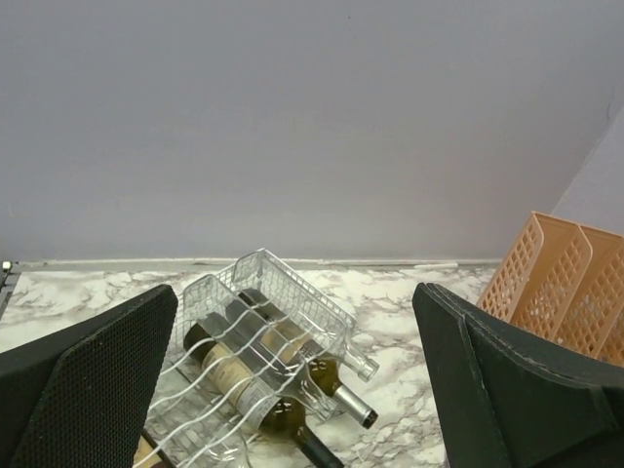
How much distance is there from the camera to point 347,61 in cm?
68.7

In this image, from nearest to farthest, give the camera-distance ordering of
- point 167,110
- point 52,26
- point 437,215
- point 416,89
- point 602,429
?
point 602,429 → point 52,26 → point 167,110 → point 416,89 → point 437,215

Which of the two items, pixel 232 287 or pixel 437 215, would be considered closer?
pixel 232 287

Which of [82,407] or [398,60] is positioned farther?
[398,60]

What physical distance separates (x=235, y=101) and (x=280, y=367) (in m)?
0.421

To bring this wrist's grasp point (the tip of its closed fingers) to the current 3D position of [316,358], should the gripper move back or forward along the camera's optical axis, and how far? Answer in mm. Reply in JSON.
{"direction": "forward", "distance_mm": 472}

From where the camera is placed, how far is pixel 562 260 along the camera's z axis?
2.407 ft

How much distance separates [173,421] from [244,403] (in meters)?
0.112

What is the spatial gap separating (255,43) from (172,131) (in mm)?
197

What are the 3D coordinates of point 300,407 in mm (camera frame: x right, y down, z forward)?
(-16, 240, 581)

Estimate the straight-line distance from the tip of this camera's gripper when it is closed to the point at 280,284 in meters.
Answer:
0.551

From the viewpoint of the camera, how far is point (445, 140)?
0.823 metres

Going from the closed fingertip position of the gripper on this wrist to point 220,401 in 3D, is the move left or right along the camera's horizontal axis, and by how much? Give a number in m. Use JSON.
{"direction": "left", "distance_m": 0.129}

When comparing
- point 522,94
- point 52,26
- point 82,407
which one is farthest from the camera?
point 522,94

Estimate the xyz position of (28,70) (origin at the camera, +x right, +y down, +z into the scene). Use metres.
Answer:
(-0.404, -0.233, 0.602)

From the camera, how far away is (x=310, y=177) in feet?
2.666

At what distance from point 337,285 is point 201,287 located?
0.344 m

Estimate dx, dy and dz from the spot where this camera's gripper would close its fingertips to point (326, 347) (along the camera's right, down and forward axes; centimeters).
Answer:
(2.8, 15.5, 50.3)

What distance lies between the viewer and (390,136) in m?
0.791

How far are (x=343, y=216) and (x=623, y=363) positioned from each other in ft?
1.906

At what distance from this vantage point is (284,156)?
0.773m

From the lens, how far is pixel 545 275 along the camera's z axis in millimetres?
767

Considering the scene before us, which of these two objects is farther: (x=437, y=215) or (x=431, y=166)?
(x=437, y=215)

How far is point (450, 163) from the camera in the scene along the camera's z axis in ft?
2.824

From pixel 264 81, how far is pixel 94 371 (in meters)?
0.649

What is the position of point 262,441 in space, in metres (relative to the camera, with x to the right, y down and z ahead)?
(-0.070, 0.296, 0.598)

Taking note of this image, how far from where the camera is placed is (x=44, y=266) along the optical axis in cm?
78.5
